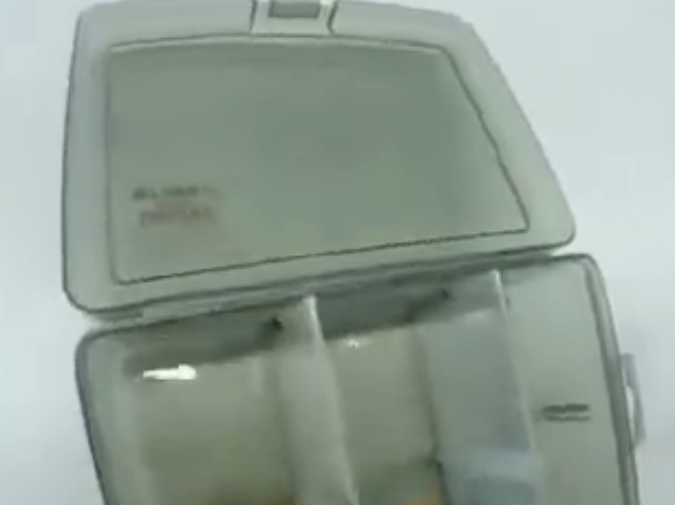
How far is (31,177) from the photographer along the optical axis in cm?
13.9

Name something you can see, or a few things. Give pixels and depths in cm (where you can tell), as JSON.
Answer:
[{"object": "thin clear divider", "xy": [307, 398]}, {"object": "translucent grey compartment box", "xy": [585, 437], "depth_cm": 14.8}]

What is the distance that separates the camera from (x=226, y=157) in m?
0.141

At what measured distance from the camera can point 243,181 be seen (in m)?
0.140

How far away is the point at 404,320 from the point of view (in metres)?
0.165

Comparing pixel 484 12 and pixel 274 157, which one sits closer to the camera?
pixel 274 157

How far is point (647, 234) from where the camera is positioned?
9.36 inches

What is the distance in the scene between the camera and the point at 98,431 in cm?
8.9

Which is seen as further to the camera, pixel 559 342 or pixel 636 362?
pixel 636 362

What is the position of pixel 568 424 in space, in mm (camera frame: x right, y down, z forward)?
(90, 64, 157)

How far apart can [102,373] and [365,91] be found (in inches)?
5.29

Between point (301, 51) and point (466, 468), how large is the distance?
164 mm

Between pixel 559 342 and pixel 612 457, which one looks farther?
pixel 559 342

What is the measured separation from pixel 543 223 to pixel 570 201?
2.85 inches

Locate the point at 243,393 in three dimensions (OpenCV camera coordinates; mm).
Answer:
(-30, 44, 142)

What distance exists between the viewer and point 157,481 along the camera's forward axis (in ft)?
0.409

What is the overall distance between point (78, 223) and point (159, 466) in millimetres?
77

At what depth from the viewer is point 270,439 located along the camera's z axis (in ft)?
0.461
